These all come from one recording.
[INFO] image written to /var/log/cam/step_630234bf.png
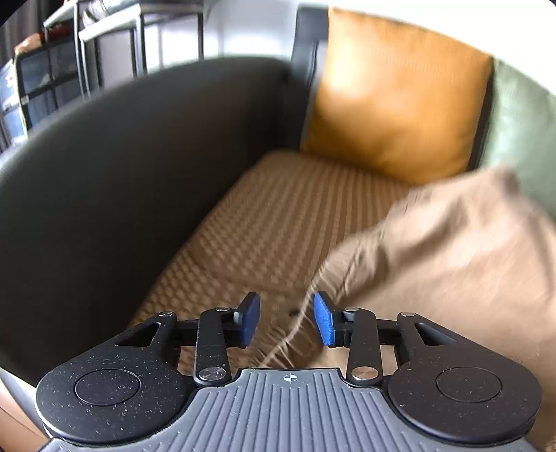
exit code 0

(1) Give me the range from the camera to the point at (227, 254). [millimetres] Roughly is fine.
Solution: 360 millimeters.
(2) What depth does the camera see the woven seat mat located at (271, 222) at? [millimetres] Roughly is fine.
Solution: 413 millimeters.
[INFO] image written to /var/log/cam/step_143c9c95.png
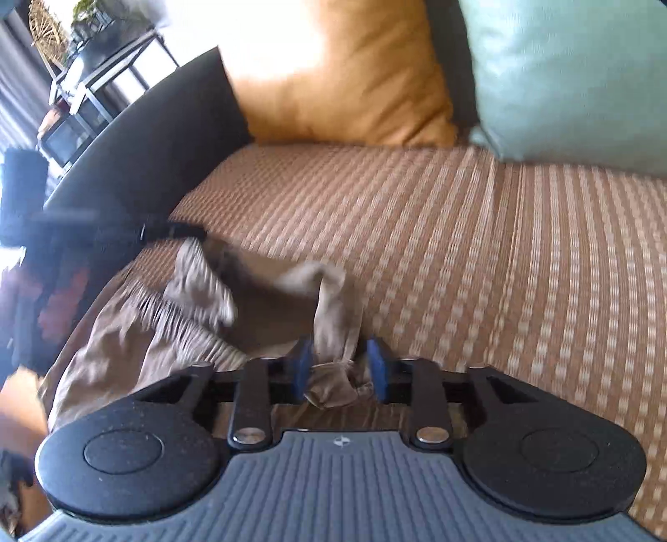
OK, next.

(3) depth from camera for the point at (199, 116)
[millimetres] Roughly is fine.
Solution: 561 millimeters.
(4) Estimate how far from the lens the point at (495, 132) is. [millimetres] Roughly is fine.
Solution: 333 millimeters.
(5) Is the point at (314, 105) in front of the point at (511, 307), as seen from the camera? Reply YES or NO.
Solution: NO.
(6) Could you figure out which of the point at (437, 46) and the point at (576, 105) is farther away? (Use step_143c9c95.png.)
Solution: The point at (437, 46).
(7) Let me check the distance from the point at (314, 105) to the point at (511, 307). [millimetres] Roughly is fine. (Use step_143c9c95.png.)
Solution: 414 millimeters.
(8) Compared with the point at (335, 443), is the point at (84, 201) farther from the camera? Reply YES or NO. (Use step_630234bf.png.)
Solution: YES.
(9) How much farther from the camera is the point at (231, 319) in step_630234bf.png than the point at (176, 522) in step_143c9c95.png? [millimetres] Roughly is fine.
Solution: 71 millimeters.
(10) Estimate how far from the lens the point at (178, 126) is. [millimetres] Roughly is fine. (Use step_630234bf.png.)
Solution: 312 millimeters.
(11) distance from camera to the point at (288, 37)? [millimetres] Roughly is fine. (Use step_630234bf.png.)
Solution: 602 millimeters.
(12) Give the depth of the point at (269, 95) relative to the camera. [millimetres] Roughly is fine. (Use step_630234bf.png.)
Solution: 546 millimeters.
